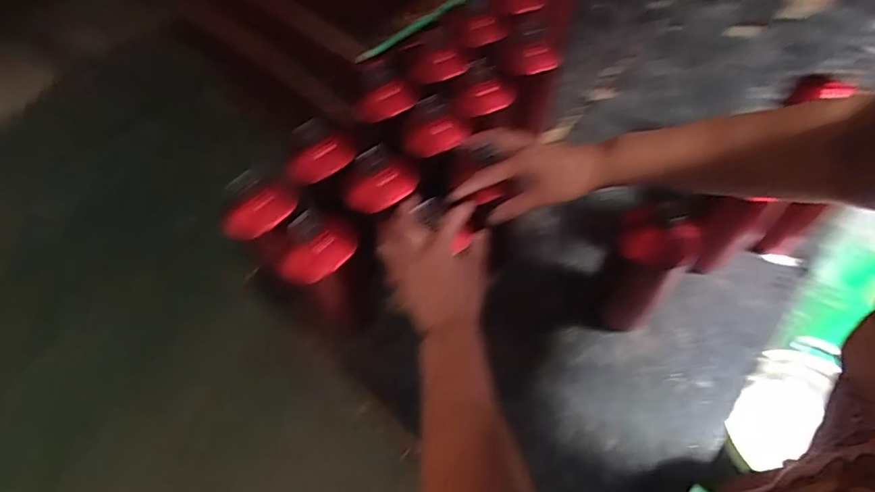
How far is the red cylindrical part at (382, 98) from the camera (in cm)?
68.0
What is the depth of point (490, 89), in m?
0.641
